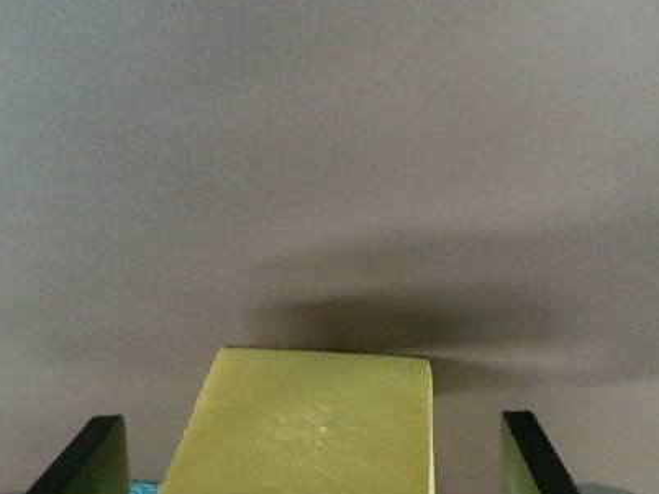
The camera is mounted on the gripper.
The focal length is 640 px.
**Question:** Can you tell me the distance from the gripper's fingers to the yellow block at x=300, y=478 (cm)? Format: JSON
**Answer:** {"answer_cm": 2.0}

